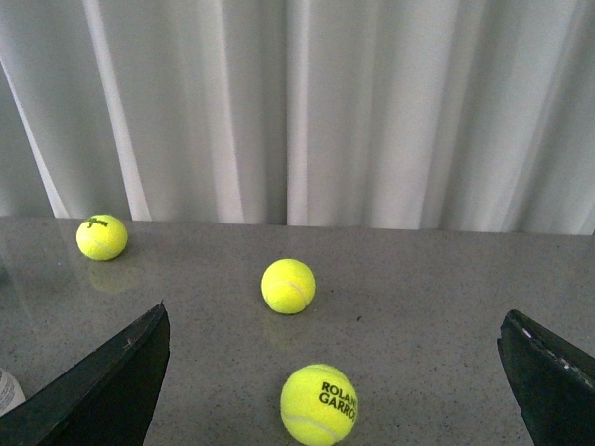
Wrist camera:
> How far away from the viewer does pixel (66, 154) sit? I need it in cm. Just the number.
66
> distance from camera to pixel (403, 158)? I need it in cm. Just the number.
62
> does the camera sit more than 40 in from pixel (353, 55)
nope
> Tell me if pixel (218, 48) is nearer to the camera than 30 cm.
nope
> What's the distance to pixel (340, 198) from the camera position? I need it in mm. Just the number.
684
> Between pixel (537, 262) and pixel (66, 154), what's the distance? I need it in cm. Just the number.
78
